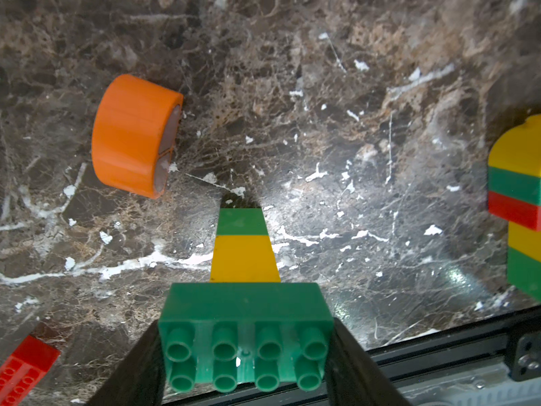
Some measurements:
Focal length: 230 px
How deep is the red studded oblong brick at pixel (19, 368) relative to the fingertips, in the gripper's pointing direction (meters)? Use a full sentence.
Counting only the direction the gripper points, the red studded oblong brick at pixel (19, 368) is ahead of the jaw tips by 0.049 m.
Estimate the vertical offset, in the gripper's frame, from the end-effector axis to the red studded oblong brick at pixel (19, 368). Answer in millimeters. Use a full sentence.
The up/down offset of the red studded oblong brick at pixel (19, 368) from the tool axis, in the gripper's own frame, is 115 mm down.
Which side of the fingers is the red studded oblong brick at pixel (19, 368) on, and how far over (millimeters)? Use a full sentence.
For the fingers to line up with the red studded oblong brick at pixel (19, 368), the hand should shift 190 mm left.
